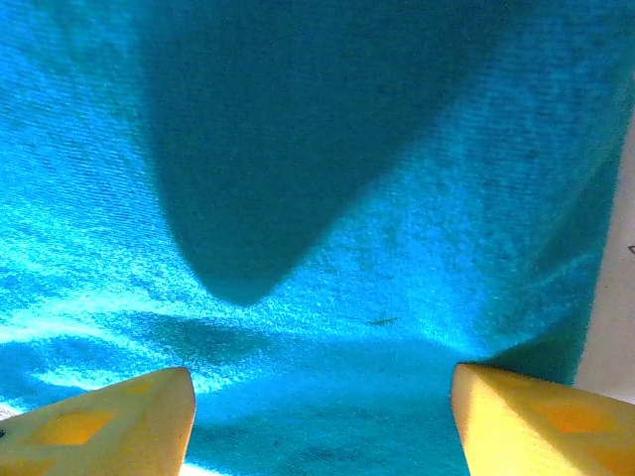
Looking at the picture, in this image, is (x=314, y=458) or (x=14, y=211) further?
(x=314, y=458)

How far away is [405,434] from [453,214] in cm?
7.3

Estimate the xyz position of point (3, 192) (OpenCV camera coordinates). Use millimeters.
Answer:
(-65, -9, 78)

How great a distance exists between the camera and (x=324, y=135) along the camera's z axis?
0.062m

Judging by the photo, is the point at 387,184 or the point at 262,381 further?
the point at 262,381

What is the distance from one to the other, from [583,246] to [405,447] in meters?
0.077

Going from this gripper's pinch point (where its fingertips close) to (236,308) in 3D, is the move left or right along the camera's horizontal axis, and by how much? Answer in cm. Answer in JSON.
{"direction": "left", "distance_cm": 2.0}

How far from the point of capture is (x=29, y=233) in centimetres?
8.3

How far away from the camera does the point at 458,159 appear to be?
6.0 cm

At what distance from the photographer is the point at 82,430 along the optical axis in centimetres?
7.0

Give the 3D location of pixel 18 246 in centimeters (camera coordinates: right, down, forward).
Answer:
(-6.8, 0.2, 8.6)

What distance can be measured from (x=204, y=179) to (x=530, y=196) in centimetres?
5.5

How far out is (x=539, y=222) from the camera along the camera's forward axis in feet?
0.207

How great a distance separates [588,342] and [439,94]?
63 millimetres

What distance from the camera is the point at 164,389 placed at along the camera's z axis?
7.9 centimetres

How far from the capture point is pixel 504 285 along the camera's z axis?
7.0 centimetres

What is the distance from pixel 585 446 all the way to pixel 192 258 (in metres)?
0.076

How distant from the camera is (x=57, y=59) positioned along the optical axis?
60mm

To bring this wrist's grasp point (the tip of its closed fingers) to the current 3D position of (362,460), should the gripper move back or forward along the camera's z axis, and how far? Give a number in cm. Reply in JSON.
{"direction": "forward", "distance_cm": 2.6}

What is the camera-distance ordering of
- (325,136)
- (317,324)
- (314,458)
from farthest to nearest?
(314,458) → (317,324) → (325,136)

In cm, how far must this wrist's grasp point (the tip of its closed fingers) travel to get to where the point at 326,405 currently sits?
1.8

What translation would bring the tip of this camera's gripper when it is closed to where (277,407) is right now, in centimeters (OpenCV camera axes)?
(-1.4, 1.4, 1.9)

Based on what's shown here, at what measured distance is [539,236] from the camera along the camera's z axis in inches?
2.54

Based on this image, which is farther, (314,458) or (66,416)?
(314,458)

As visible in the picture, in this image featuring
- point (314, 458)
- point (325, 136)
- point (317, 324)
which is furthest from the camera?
point (314, 458)

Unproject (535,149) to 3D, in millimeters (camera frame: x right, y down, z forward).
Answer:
(32, -13, 57)

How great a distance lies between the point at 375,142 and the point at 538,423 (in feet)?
0.177
